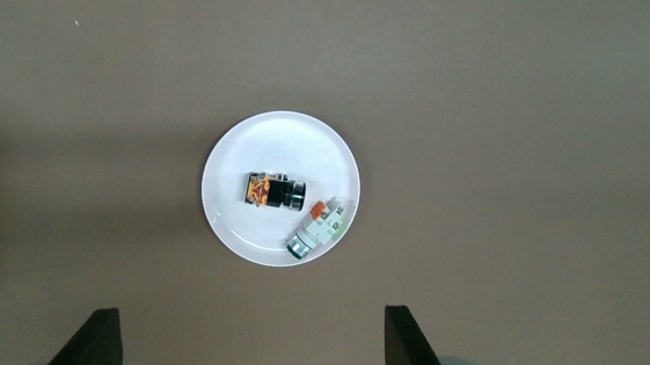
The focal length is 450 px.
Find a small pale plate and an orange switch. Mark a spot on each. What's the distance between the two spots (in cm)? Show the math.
Small pale plate: at (270, 144), depth ~ 52.6 cm
Orange switch: at (274, 191), depth ~ 50.7 cm
Offset across the image ~ 5.4 cm
Depth offset = 52.6 - 50.7 = 1.9 cm
Straight-line distance = sqrt(offset across the image**2 + depth offset**2) = sqrt(5.4**2 + 1.9**2) = 5.7 cm
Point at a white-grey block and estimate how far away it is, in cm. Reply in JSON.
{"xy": [319, 226], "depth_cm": 51.0}
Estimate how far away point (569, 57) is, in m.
0.54
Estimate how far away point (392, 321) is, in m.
0.14
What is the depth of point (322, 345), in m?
0.57
